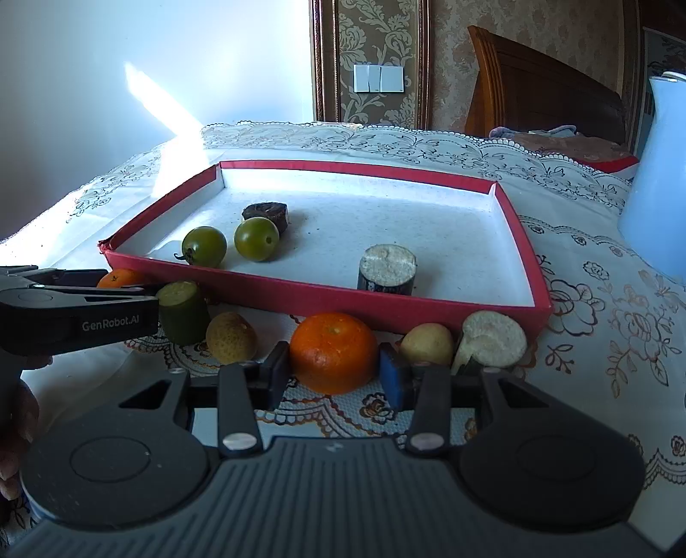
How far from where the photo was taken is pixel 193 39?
2.144ft

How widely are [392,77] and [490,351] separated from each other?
97.9cm

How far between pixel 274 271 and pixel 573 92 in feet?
6.068

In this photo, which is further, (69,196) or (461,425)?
(69,196)

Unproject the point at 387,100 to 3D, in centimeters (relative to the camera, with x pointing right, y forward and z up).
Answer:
(17.3, 90.5, 54.4)

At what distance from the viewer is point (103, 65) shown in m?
0.585

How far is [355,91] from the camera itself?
0.854 m

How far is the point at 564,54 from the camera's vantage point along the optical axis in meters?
1.067

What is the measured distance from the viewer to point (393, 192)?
1.041ft

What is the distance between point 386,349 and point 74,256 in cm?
33.6

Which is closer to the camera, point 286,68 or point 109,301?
point 109,301

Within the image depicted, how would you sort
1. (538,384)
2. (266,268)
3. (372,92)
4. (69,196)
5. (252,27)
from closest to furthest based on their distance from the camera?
(538,384)
(266,268)
(69,196)
(252,27)
(372,92)

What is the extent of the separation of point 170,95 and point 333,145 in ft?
1.948

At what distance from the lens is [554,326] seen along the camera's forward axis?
0.176m

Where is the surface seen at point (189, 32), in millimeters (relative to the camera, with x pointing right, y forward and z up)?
(-400, 636, 666)

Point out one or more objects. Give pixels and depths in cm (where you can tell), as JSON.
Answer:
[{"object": "red tray", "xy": [300, 296], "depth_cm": 17.8}, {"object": "dark cut cylinder", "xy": [387, 268], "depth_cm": 18.1}, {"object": "longan-like fruit", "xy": [232, 336], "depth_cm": 15.7}, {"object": "wooden chair", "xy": [536, 90], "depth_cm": 101.2}, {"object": "pale blue jug", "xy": [656, 206]}, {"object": "pale round fruit", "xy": [427, 344], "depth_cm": 14.9}]

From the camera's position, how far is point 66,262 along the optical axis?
25.5 centimetres

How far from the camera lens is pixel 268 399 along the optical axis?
0.306ft
